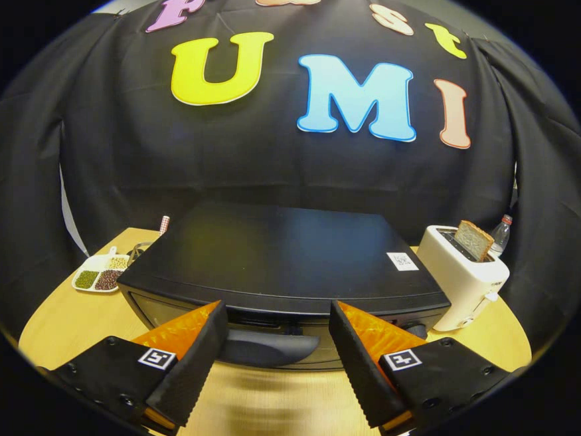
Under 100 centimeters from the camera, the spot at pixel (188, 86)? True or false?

true

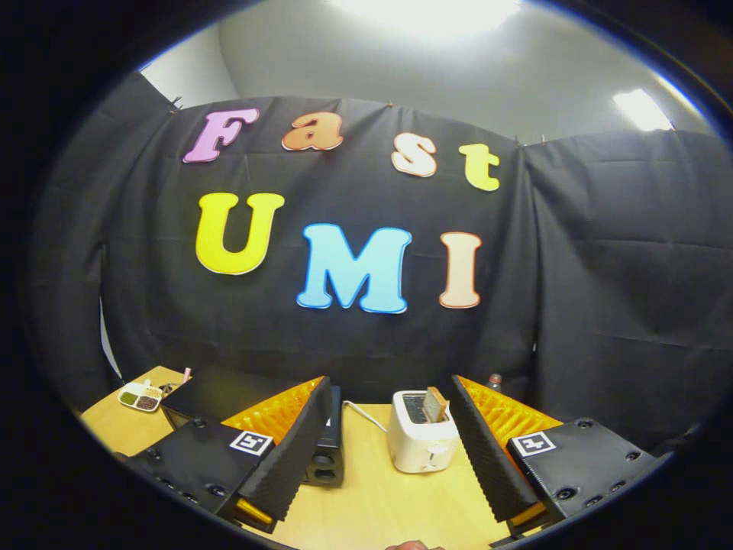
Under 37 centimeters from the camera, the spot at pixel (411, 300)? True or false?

false

